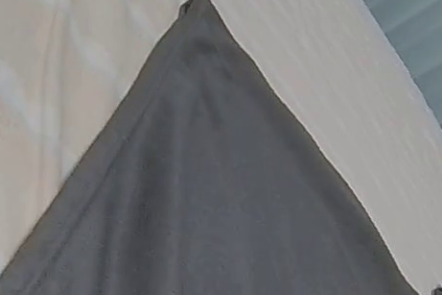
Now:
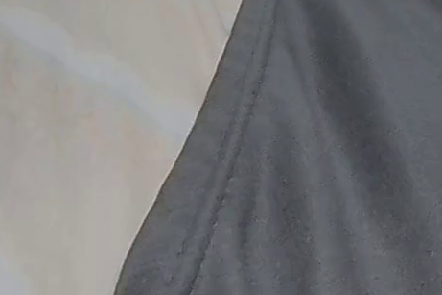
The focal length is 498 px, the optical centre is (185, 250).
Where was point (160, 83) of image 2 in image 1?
out of view
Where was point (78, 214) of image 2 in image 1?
out of view
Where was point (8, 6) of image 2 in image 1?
out of view
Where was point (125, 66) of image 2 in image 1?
out of view
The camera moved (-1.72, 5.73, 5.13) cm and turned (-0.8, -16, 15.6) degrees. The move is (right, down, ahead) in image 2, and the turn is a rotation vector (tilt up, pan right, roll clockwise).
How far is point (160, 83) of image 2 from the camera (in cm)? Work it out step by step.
Same point in image 1: out of view, so can't triangulate
Depth ≈ 15.3 cm
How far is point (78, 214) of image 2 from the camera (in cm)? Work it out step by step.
Same point in image 1: out of view, so can't triangulate
Depth ≈ 11.8 cm
